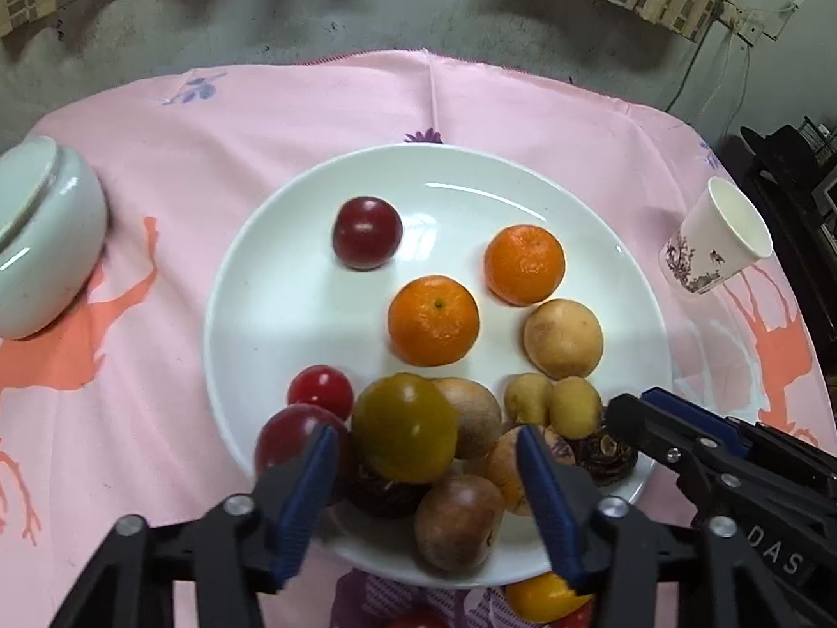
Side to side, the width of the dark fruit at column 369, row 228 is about 4 cm.
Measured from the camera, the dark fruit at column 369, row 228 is 20 cm away.
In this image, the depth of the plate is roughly 20 cm.
